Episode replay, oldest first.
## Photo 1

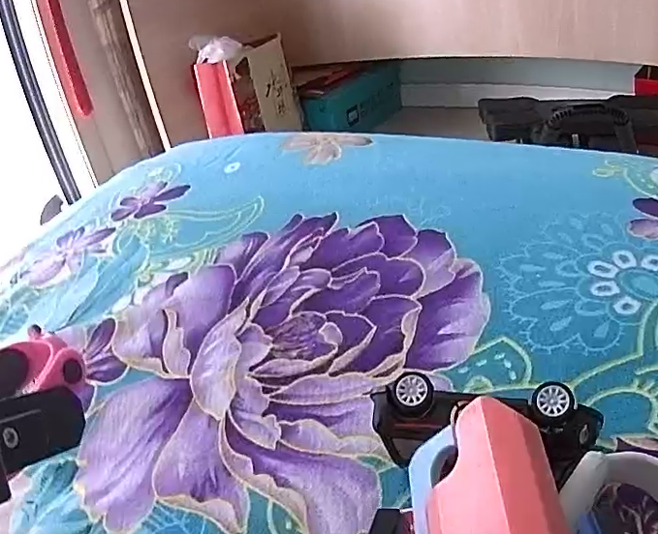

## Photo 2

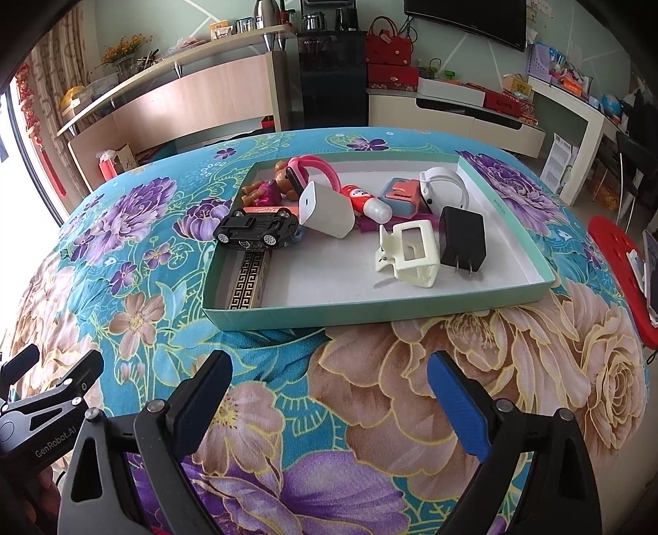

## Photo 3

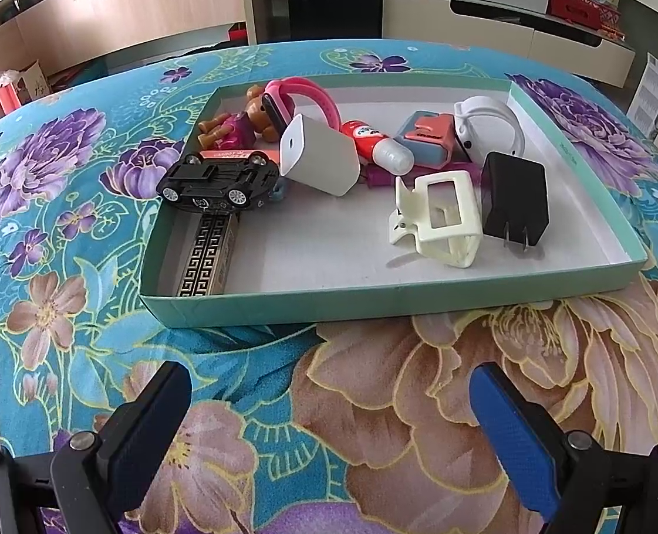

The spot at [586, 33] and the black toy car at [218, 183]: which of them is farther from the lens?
That's the spot at [586, 33].
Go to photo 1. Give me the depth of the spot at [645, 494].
15.5 cm or so.
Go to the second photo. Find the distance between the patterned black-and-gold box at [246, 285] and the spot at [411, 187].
~18.9 cm
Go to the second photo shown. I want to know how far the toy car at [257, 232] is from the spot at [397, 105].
131.1 cm or so.
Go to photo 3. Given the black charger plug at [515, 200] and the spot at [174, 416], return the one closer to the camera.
Pretty sure it's the spot at [174, 416].
